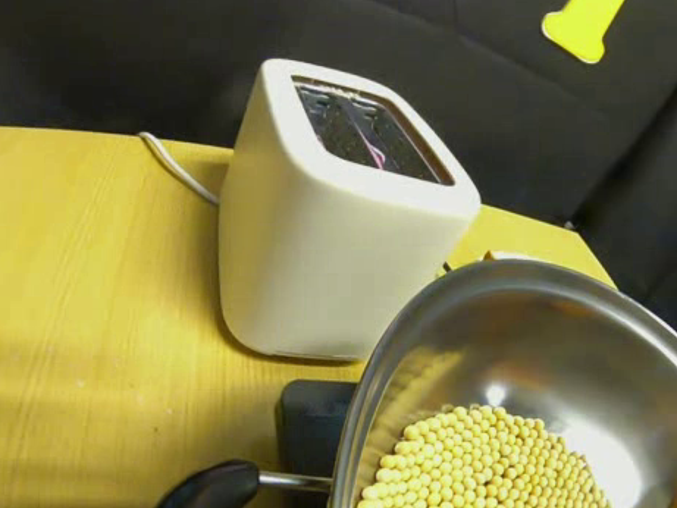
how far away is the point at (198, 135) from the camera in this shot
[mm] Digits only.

637

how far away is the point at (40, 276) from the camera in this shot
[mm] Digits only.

303

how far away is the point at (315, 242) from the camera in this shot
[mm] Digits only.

249

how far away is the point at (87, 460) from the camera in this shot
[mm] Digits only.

210

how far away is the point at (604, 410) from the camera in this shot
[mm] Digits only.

229

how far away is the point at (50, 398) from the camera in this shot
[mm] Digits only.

231

